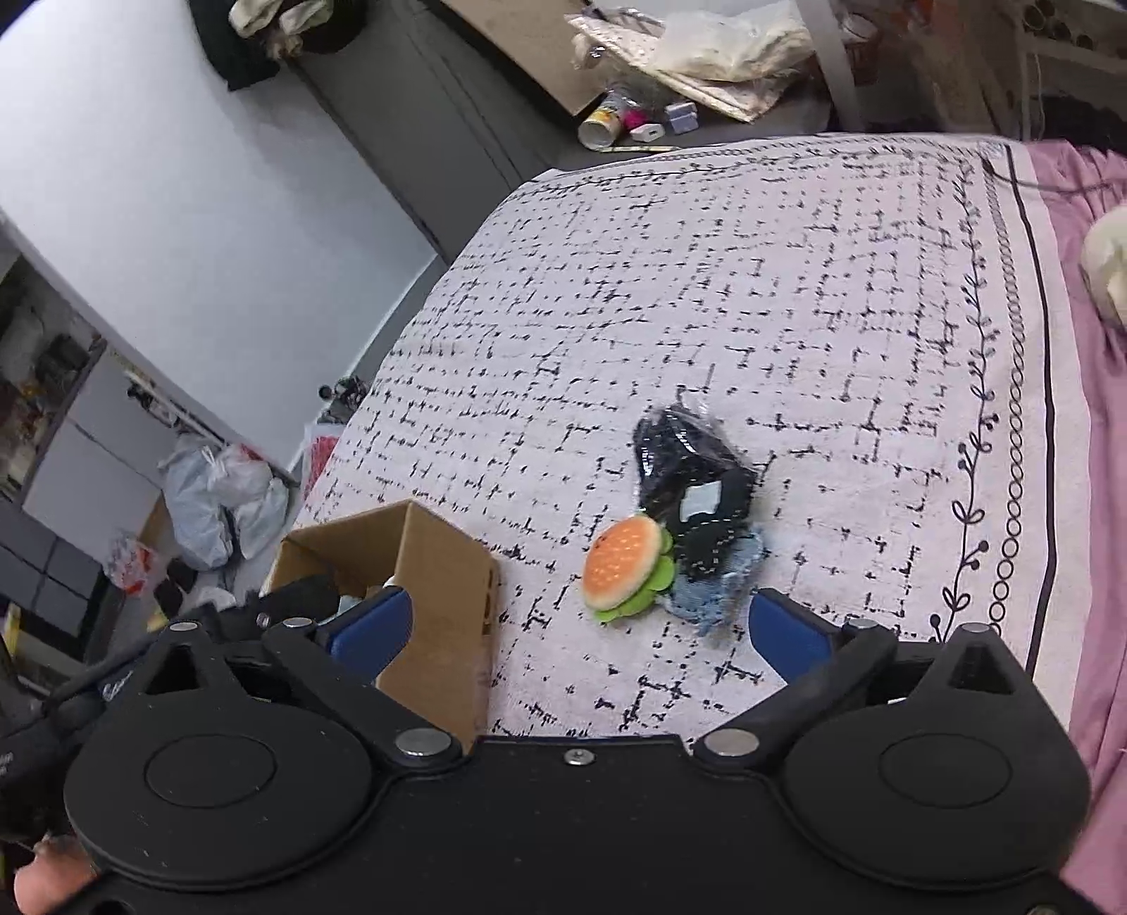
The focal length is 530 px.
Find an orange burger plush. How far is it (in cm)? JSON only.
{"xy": [627, 566], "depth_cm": 27.2}
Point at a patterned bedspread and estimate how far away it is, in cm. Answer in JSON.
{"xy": [863, 303], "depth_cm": 32.3}
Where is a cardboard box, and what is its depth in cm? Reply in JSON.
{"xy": [448, 573], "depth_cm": 30.7}
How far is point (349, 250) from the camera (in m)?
1.43
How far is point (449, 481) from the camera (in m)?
0.45
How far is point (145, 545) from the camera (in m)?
1.79
